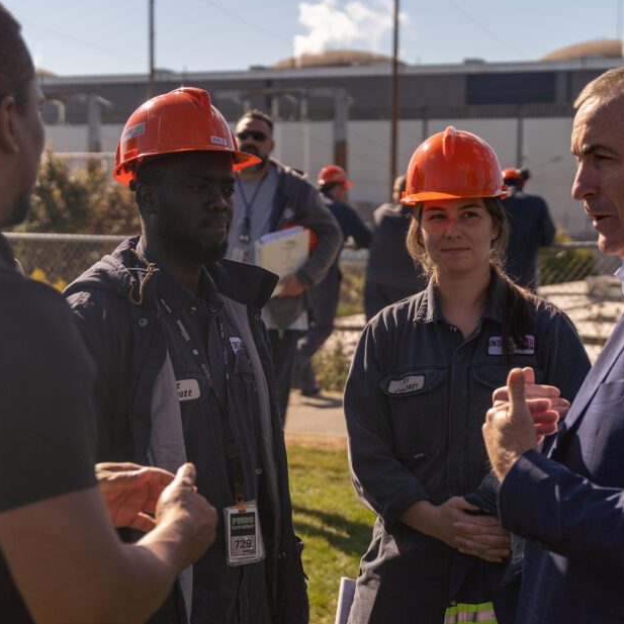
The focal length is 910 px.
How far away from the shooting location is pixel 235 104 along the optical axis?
4372cm

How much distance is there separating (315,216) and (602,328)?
21.9 feet

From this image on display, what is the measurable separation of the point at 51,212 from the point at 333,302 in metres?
9.21

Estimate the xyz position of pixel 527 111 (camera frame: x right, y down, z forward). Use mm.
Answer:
(10176, -9460, 43261)

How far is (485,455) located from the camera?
299 cm

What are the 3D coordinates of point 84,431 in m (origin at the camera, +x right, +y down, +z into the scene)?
(-0.37, 0.20, 1.50)

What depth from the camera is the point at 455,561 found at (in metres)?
2.91

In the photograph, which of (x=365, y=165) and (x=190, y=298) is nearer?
(x=190, y=298)

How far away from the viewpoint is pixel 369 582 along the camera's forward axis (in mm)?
3092

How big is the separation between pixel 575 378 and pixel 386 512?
77 centimetres

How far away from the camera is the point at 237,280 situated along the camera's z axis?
3209mm

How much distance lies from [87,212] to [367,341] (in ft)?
50.0

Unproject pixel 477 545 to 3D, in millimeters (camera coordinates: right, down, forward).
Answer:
(508, 716, 2802)

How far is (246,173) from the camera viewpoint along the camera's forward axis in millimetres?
6238

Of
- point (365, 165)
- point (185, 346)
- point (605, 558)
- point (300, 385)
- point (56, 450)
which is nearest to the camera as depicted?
point (56, 450)

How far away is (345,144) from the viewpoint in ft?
125

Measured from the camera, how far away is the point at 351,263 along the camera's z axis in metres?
20.4

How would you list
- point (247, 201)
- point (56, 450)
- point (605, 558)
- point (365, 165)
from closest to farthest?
1. point (56, 450)
2. point (605, 558)
3. point (247, 201)
4. point (365, 165)

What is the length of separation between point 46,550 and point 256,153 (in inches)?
201

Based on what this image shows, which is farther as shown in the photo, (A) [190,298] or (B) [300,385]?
(B) [300,385]

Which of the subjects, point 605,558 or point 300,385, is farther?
point 300,385

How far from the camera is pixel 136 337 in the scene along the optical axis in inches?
104

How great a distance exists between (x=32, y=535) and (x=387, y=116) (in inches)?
1773
